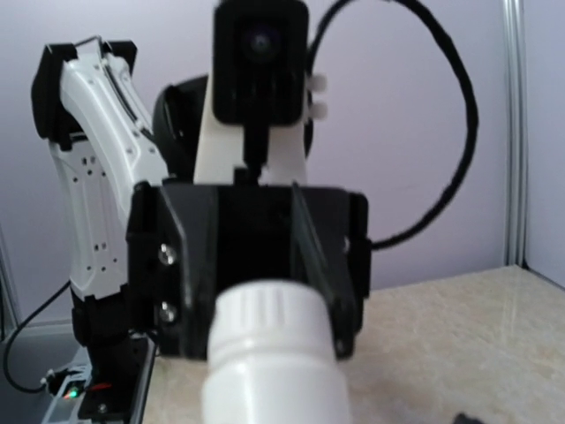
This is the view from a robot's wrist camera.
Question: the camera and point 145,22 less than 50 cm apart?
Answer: No

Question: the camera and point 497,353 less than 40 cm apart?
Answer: No

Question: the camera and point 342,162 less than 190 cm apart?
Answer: Yes

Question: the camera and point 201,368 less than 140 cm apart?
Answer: Yes

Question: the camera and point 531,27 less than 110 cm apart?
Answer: Yes

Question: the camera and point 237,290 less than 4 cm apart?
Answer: No

